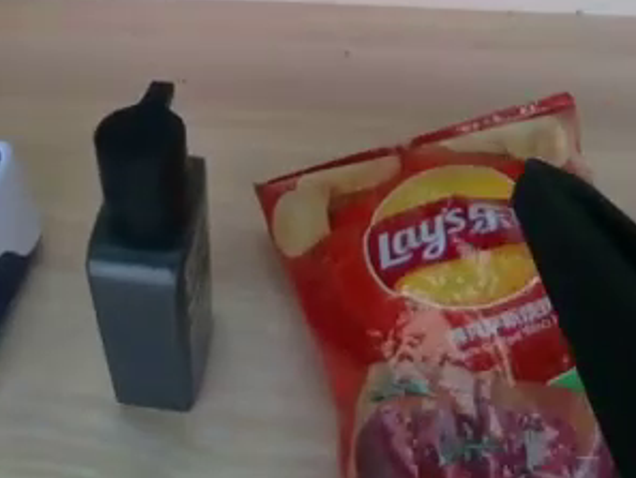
Q: What is the true 3D distance from the spot at pixel (9,296) to the spot at pixel (275,7)?
A: 325 mm
Q: How far does the spot at pixel (480,196) lie from the point of view of this shot?
A: 313 mm
Q: Find the distance between the spot at pixel (337,389) and the camera.
A: 296 mm
